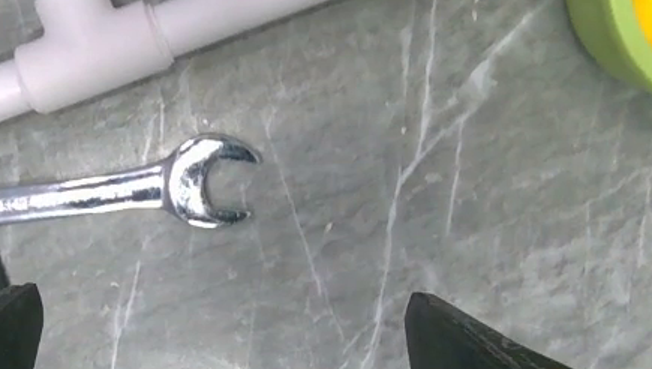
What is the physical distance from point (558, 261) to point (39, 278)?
273 millimetres

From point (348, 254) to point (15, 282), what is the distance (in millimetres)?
175

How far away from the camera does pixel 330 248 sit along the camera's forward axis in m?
0.339

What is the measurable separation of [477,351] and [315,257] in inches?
9.21

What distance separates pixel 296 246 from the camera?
1.105 feet

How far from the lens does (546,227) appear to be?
0.354 metres

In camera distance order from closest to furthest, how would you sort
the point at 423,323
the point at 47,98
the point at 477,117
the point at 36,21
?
the point at 423,323 < the point at 47,98 < the point at 36,21 < the point at 477,117

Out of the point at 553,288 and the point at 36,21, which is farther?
the point at 553,288

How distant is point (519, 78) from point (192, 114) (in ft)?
0.552

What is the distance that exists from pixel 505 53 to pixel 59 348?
0.911 feet

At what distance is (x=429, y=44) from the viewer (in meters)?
0.342

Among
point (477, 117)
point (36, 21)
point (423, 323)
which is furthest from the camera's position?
point (477, 117)

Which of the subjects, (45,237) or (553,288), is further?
(553,288)

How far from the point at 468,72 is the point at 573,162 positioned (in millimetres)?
73

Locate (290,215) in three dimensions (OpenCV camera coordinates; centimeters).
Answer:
(-1.9, 1.6, 33.6)

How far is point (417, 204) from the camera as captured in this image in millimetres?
344

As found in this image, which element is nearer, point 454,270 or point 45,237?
point 45,237

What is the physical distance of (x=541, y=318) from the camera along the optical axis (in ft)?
1.167

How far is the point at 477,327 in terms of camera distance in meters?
0.121

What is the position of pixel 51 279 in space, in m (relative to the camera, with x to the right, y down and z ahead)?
(-0.143, 0.049, 0.321)

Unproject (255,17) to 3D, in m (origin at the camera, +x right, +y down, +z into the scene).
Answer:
(-0.034, -0.078, 0.309)

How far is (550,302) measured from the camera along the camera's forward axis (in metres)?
0.356

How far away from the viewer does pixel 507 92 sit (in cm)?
34.8
